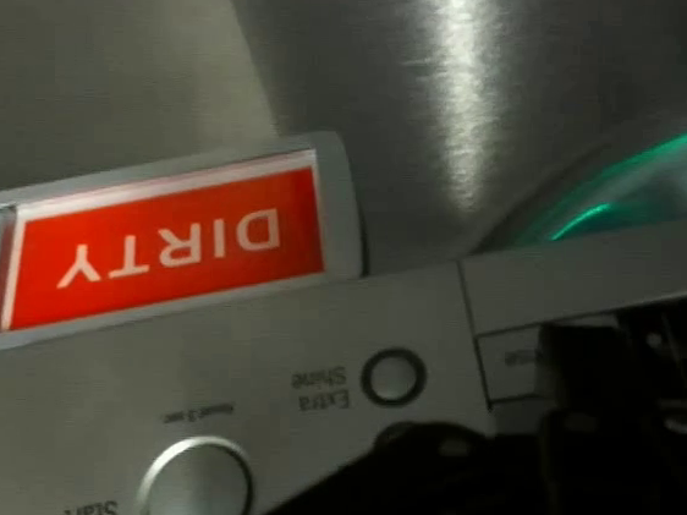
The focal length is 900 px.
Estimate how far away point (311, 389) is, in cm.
18.3
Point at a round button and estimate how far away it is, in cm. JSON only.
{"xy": [197, 487], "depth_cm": 17.5}
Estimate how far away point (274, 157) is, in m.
0.23
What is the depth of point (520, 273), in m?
0.19
